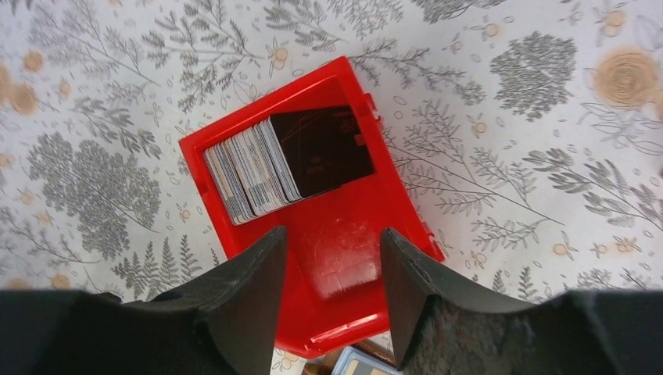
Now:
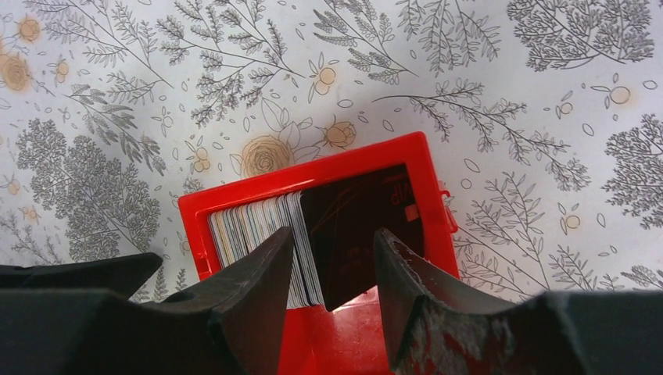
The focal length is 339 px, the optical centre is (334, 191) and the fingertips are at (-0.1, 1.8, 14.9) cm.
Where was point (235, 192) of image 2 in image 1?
[221, 127]
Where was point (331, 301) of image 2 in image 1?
[304, 192]
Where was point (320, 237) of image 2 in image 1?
[288, 146]
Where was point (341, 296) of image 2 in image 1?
[312, 189]
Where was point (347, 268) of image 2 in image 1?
[313, 170]
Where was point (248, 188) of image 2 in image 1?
[230, 122]
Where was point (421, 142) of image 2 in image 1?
[347, 67]
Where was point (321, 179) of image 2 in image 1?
[282, 102]
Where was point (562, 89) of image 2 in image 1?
[451, 33]
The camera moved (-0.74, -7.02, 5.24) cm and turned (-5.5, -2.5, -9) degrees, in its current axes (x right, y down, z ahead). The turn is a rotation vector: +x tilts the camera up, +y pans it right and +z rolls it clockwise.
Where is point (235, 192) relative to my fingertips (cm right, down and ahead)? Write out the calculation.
Match in image 1: (221, 127)
Lens distortion: small
Corrected for the turn = (221, 127) rotated by (5.5, 2.5, 9) degrees = (249, 78)
Disparity in y = 78 − 192 = -114 px
Pixels from centre = 78 − 191 = -113 px
Depth = (focal length × move down − pixels from centre × move ahead) ÷ disparity = (339 × (-7.02) − (-113) × 5.24) ÷ (-114) = (-2379.78 − (-592.12)) ÷ (-114) = -1787.66 ÷ (-114) = 15.7 cm
Right of the camera = (x − centre x) × depth ÷ focal length = (235 − 334) × 15.7 ÷ 339 = -4.6 cm
Down from the camera = (y − centre y) × depth ÷ focal length = (192 − 191) × 15.7 ÷ 339 = 0.0 cm
From the fingertips = (right, down, depth) − fingertips = (-4.6, 0.0, 15.7) − (-0.1, 1.8, 14.9) = (-4.5, -1.8, 0.8) cm
Is that point where the fingertips would close? no
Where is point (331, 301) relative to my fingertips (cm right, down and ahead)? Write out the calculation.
Match in image 1: (304, 192)
Lens distortion: small
Corrected for the turn = (304, 192) rotated by (5.5, 2.5, 9) degrees = (321, 156)
Disparity in y = 156 − 301 = -145 px
Pixels from centre = 156 − 191 = -35 px
Depth = (focal length × move down − pixels from centre × move ahead) ÷ disparity = (339 × (-7.02) − (-35) × 5.24) ÷ (-145) = (-2379.78 − (-183.4)) ÷ (-145) = -2196.38 ÷ (-145) = 15.1 cm
Right of the camera = (x − centre x) × depth ÷ focal length = (331 − 334) × 15.1 ÷ 339 = -0.1 cm
Down from the camera = (y − centre y) × depth ÷ focal length = (301 − 191) × 15.1 ÷ 339 = 4.9 cm
From the fingertips = (right, down, depth) − fingertips = (-0.1, 4.9, 15.1) − (-0.1, 1.8, 14.9) = (0.0, 3.1, 0.2) cm
Is that point where the fingertips would close? no
